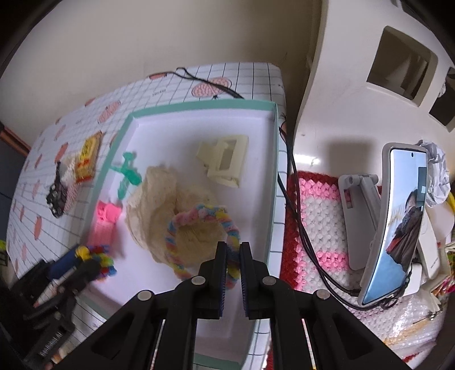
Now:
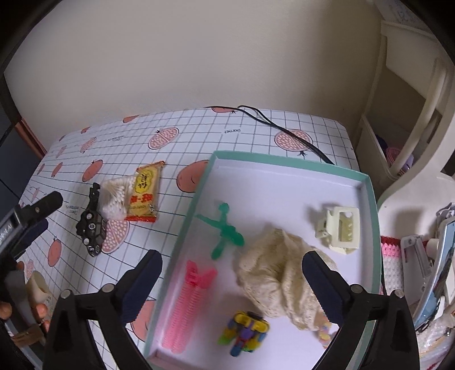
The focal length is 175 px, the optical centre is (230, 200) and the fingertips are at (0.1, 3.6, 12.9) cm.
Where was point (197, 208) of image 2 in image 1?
[113, 161]
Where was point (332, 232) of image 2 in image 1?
[210, 162]
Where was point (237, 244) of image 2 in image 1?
[135, 183]
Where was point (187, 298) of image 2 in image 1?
[96, 232]
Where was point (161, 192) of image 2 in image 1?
[99, 156]
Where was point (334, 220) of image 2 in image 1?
[216, 150]
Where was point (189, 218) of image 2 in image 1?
[105, 170]
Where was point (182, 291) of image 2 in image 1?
[93, 226]
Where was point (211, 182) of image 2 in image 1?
[128, 138]
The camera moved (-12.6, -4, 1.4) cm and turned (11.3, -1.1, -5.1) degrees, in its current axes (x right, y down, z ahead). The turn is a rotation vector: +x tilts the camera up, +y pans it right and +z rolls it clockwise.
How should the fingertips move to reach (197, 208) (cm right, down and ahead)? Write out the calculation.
In image 1: (113, 161)
Lens distortion: too large to triangulate
Estimated depth ≈ 21.5 cm
Right of the camera = (x − centre x) × depth ÷ focal length = (197 − 230) × 21.5 ÷ 175 = -4.1 cm
Down from the camera = (y − centre y) × depth ÷ focal length = (208 − 200) × 21.5 ÷ 175 = 1.0 cm
From the fingertips = (right, down, depth) − fingertips = (-4.1, 1.0, 21.5) − (0.1, 3.6, 12.9) = (-4.2, -2.6, 8.6) cm
Between the fingers? no
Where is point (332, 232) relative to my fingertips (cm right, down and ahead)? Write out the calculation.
In image 1: (210, 162)
Lens distortion: too large to triangulate
Estimated depth ≈ 16.7 cm
Right of the camera ≈ 11.2 cm
Down from the camera ≈ 3.5 cm
From the fingertips = (right, down, depth) − fingertips = (11.2, 3.5, 16.7) − (0.1, 3.6, 12.9) = (11.1, -0.1, 3.8) cm
Between the fingers? no
